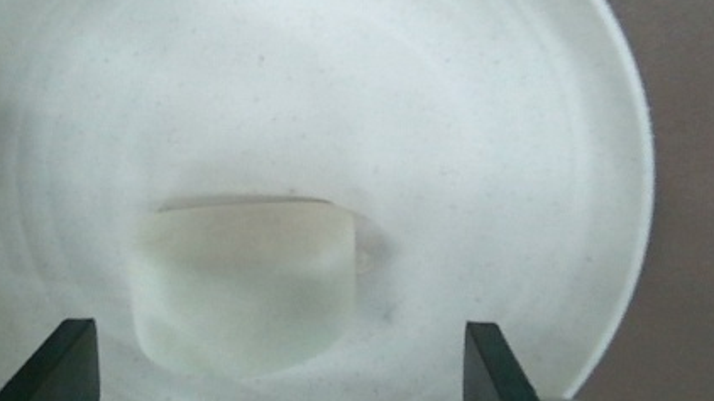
From the hand's current position, the pale bun is to the left.
Projected onto the approach axis, the distance from the fingertips to the plate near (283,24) comes to 27 mm.
The estimated depth of the pale bun from the camera is 187 mm.
